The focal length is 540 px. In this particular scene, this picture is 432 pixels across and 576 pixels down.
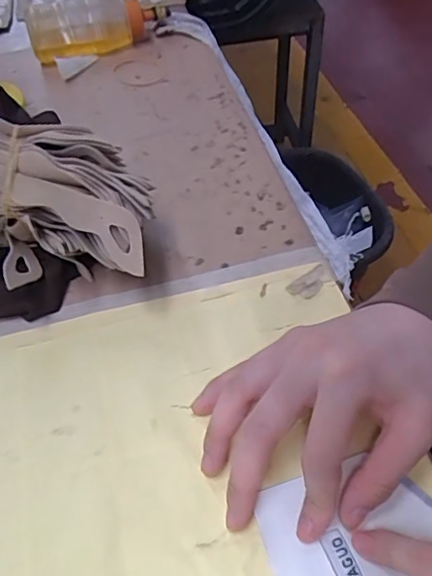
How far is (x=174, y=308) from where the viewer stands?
13.56 inches

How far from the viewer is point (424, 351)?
26.3 cm

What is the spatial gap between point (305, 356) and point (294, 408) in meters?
0.03

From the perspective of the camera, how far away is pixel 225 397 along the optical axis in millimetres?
274

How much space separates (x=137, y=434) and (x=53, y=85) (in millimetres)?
379

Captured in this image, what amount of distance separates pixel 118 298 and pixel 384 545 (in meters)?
0.21

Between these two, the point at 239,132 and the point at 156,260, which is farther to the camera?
the point at 239,132

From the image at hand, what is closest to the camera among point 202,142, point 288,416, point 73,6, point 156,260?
point 288,416

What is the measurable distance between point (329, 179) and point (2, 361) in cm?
82.3

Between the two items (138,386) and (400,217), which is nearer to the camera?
(138,386)

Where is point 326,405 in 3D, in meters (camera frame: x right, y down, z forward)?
(0.050, 0.053, 0.243)

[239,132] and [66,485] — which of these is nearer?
[66,485]

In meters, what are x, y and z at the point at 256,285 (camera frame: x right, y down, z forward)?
(0.027, -0.002, 0.351)

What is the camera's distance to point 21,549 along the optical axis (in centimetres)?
25.6

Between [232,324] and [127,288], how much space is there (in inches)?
2.92

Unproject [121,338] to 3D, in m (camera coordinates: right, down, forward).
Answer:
(-0.058, 0.031, 0.329)

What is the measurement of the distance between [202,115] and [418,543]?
374mm

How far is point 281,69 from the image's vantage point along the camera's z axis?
1498 mm

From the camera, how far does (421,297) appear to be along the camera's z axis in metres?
0.30

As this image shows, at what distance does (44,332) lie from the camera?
336mm

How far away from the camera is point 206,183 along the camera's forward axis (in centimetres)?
42.1

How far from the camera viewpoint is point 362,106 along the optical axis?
1775mm

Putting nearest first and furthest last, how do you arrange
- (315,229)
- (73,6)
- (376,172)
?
(73,6) < (315,229) < (376,172)
